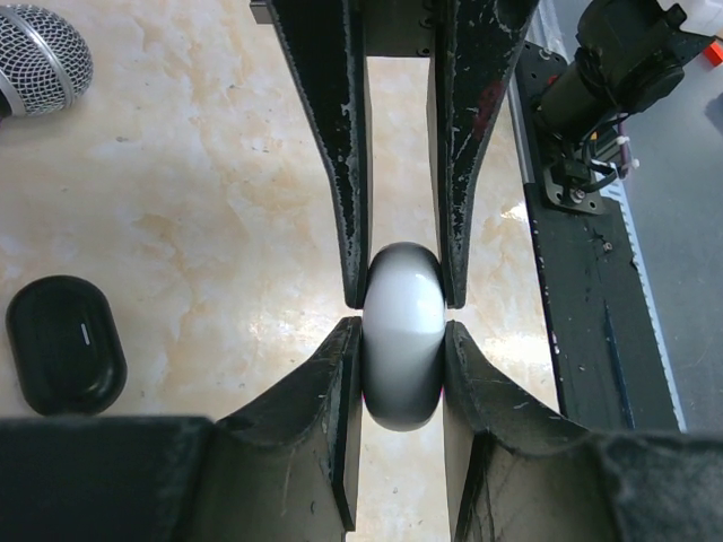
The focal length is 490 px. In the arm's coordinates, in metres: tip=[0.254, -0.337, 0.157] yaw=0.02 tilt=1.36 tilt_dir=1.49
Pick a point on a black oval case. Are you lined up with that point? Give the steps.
Black oval case: pixel (62, 332)
Spot straight below the gripper: (401, 334)
Error right in the image ≈ -0.112 m
Error up in the image ≈ 0.021 m
Image right, in the arm's axes = (cos(yaw), sin(yaw)) = (cos(0.02), sin(0.02)) = (1.000, 0.020)
Image up, in the arm's axes = (-sin(yaw), cos(yaw)) = (-0.020, 1.000)
Move = error right × image right + error up × image up = -0.112 × (1.000, 0.020) + 0.021 × (-0.020, 1.000) = (-0.112, 0.019) m
Goal = tip + move = (0.254, -0.337) + (-0.112, 0.019) = (0.142, -0.318) m
Distance to move = √((-0.112)² + 0.019²) = 0.114 m
Lined up (within 0.02 m)? 0.114 ≥ 0.02, so no
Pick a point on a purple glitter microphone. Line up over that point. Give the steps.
Purple glitter microphone: pixel (15, 67)
Spot straight below the gripper: (401, 334)
Error right in the image ≈ -0.159 m
Error up in the image ≈ 0.136 m
Image right, in the arm's axes = (cos(yaw), sin(yaw)) = (cos(0.02), sin(0.02)) = (1.000, 0.020)
Image up, in the arm's axes = (-sin(yaw), cos(yaw)) = (-0.020, 1.000)
Move = error right × image right + error up × image up = -0.159 × (1.000, 0.020) + 0.136 × (-0.020, 1.000) = (-0.162, 0.133) m
Goal = tip + move = (0.254, -0.337) + (-0.162, 0.133) = (0.092, -0.204) m
Distance to move = √((-0.162)² + 0.133²) = 0.210 m
Lined up before moving (within 0.02 m)? 0.210 ≥ 0.02, so no
